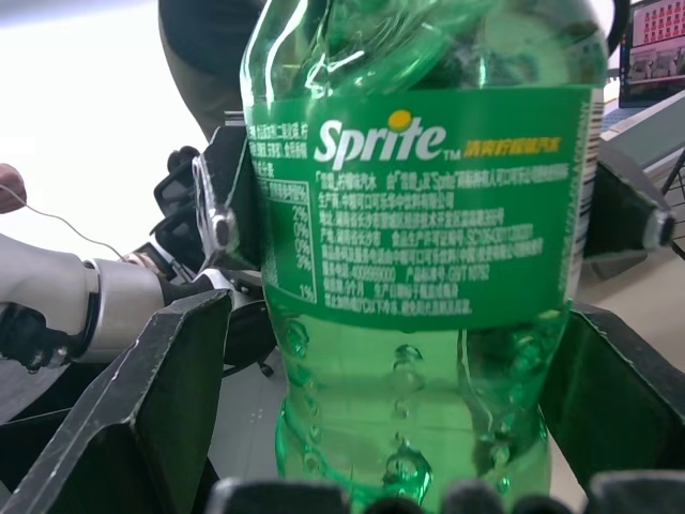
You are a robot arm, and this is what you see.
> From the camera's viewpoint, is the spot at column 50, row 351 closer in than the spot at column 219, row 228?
no
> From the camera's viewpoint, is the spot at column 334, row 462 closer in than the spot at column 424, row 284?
no
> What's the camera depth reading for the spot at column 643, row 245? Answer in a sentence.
The camera is separated from the spot at column 643, row 245 by 7.0cm.
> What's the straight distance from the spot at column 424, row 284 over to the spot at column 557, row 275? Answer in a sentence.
The vector from the spot at column 424, row 284 to the spot at column 557, row 275 has a length of 2.4cm.
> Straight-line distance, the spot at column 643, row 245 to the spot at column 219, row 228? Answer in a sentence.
The distance from the spot at column 643, row 245 to the spot at column 219, row 228 is 6.9cm.
